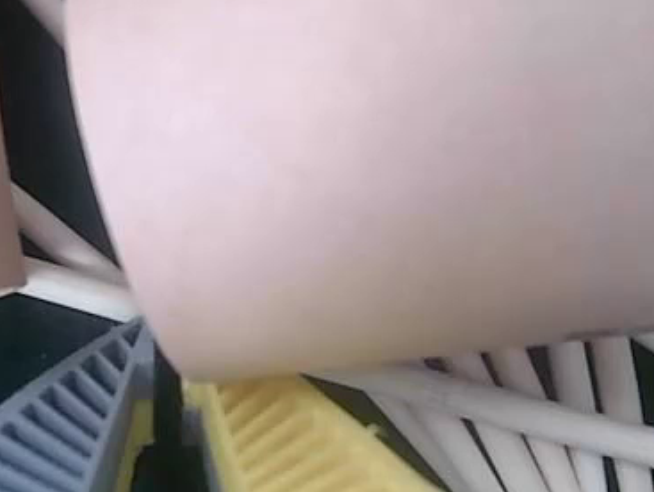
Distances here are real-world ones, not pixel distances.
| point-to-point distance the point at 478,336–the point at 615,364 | 2.5 inches. |
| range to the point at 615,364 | 5.7 inches. |
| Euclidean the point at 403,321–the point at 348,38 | 1.2 inches. |
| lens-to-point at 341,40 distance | 3.0 inches. |
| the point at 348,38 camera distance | 3.0 inches. |
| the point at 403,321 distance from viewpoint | 3.5 inches. |
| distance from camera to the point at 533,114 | 2.9 inches. |
